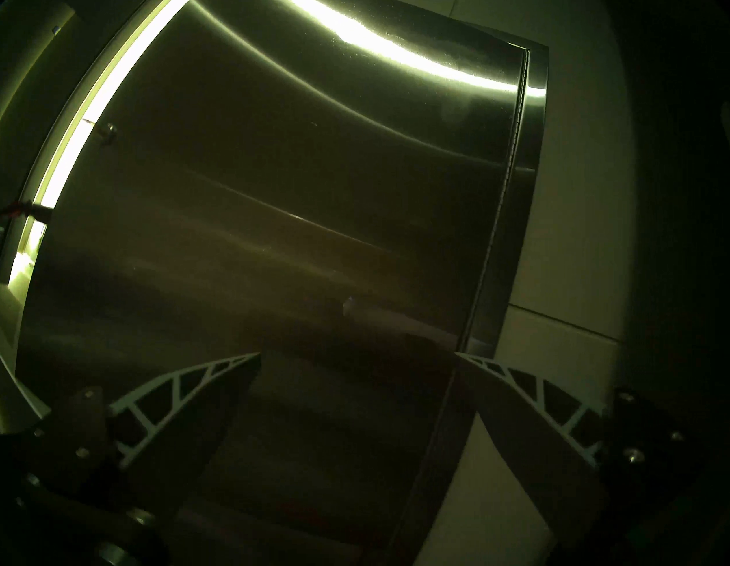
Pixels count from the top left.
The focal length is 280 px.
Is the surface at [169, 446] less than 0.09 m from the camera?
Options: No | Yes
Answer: Yes
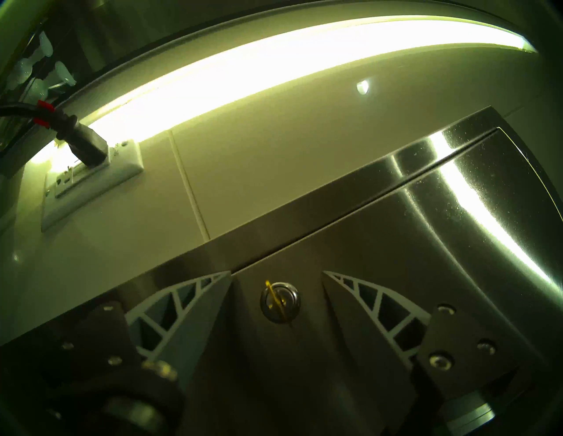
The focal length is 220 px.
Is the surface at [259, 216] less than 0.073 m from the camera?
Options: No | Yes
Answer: No
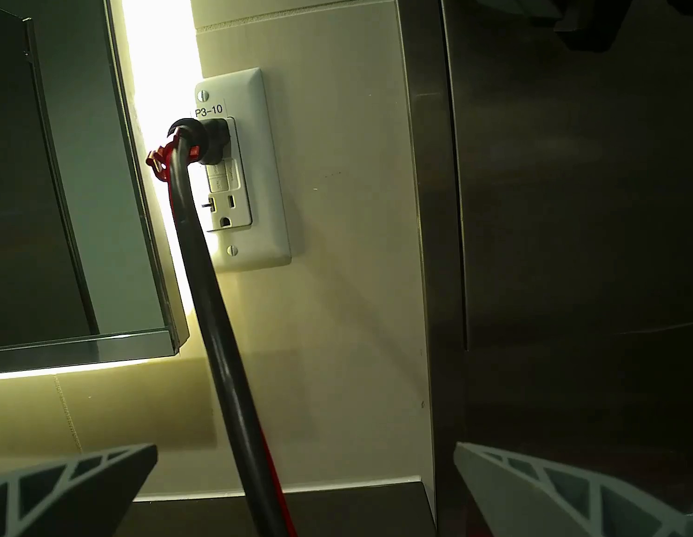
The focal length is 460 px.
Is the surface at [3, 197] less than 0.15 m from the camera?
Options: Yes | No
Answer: No
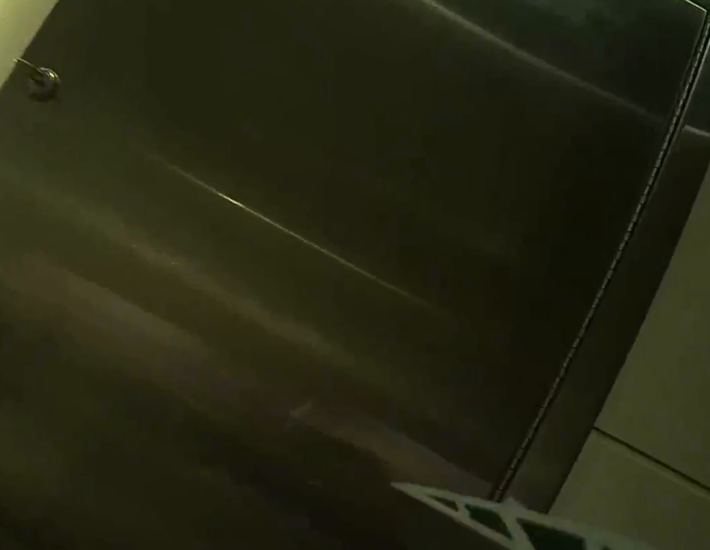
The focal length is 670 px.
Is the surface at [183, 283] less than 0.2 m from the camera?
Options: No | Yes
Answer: No
